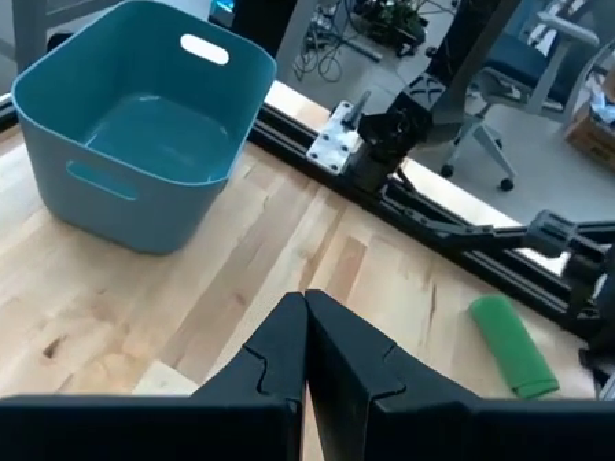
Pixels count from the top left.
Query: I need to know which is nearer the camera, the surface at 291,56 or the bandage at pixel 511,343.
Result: bandage at pixel 511,343
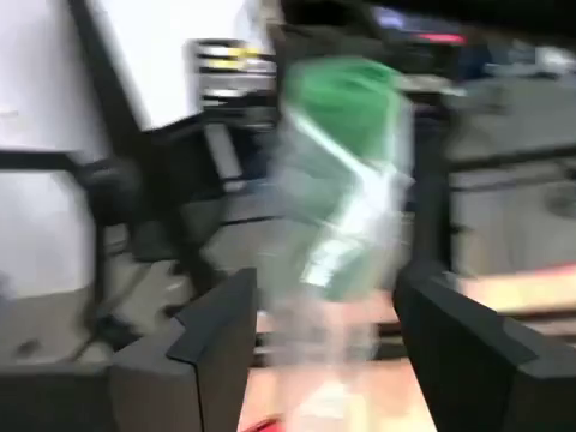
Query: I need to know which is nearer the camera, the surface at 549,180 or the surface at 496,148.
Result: surface at 496,148
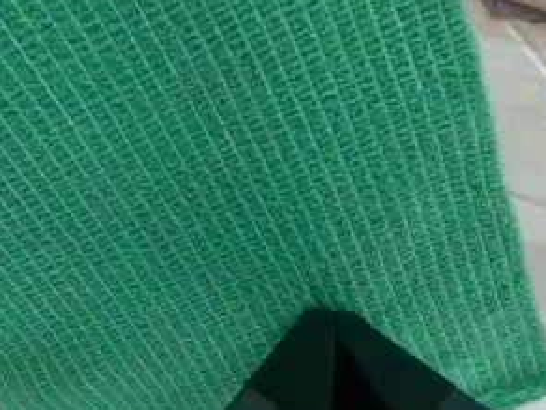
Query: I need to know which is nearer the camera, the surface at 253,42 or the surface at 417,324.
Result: surface at 253,42
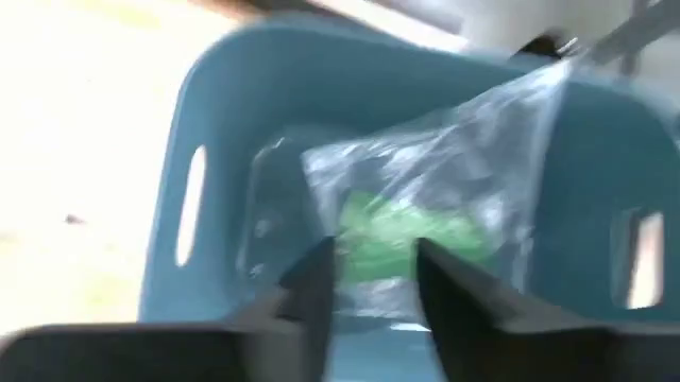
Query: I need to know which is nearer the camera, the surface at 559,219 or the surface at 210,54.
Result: surface at 210,54
